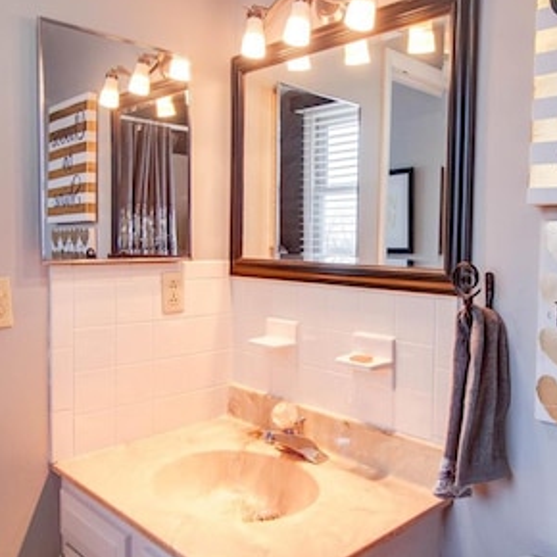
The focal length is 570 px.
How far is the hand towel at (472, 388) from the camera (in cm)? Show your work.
Edges: (487, 307), (461, 497)
Actual size ≈ 37.7 cm
Size in pixels = √((487 − 461)² + (497 − 307)²) = 192 px
Distance from the camera = focal length × actual size ÷ size in pixels = 570 × 37.7 ÷ 192 = 111.9 cm
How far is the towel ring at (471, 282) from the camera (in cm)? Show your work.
Edges: (469, 261), (469, 303)
Actual size ≈ 8.6 cm
Size in pixels = 303 − 261 = 42 px
Distance from the camera = focal length × actual size ÷ size in pixels = 570 × 8.6 ÷ 42 = 116.7 cm
